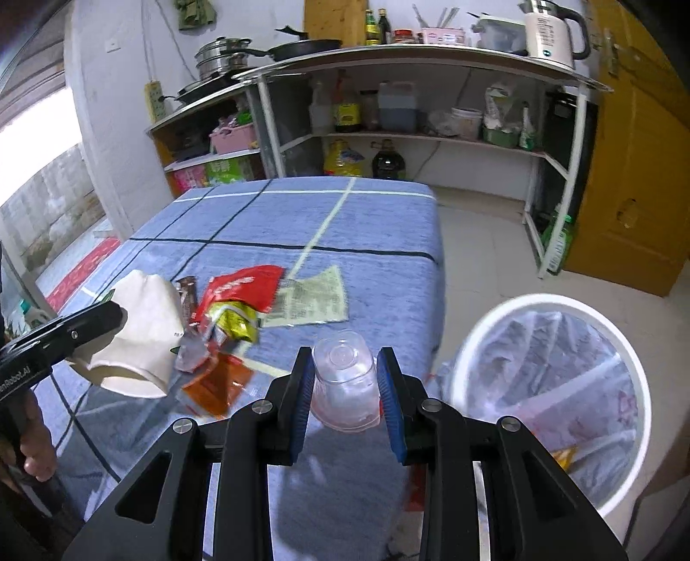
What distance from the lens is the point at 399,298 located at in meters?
0.231

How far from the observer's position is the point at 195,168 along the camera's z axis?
1.082 metres

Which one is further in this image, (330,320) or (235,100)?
(235,100)

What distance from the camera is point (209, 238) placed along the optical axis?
36.0 cm

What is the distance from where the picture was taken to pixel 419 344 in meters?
0.193

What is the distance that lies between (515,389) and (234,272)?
39.1cm

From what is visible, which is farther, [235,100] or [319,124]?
[319,124]

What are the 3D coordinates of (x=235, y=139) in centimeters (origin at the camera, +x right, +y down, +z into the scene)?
(-41.1, -53.4, 84.4)

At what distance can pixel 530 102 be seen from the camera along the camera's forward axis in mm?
653

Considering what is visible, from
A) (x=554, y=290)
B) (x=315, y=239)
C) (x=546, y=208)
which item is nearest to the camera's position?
(x=315, y=239)

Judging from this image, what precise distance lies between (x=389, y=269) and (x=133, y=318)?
0.225m

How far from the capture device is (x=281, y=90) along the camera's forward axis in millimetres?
798

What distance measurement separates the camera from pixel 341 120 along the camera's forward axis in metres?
0.963

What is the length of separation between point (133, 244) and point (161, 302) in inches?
16.06

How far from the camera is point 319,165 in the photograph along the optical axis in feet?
3.967

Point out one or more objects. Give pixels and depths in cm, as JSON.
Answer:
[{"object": "white bin", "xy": [557, 302], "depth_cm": 22.1}]

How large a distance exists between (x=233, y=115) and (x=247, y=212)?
29.85 inches

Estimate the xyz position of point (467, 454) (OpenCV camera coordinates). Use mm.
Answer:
(32, 45, 53)
